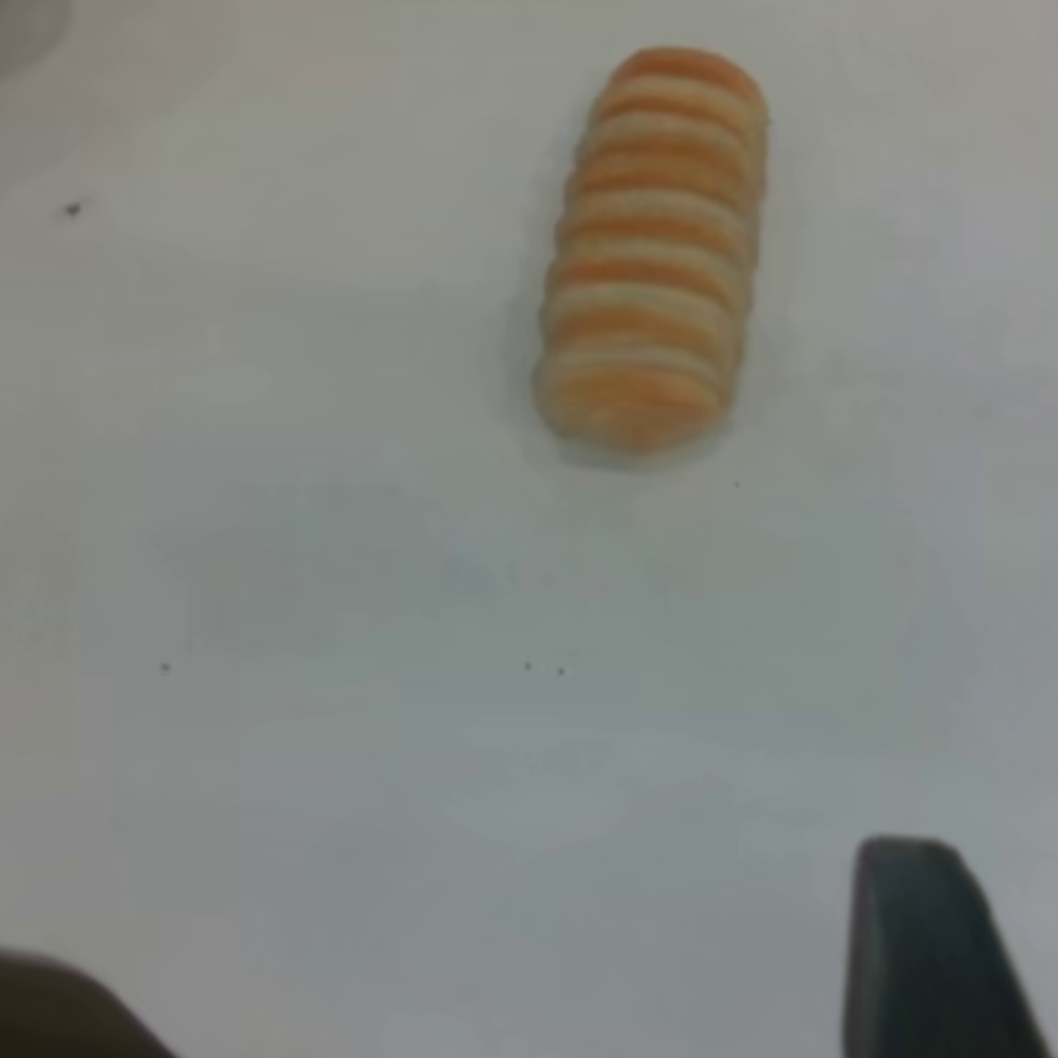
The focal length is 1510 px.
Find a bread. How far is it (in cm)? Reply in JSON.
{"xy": [650, 280], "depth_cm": 45.9}
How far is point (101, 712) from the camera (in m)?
0.439
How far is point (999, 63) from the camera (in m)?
0.552
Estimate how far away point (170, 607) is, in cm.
45.4
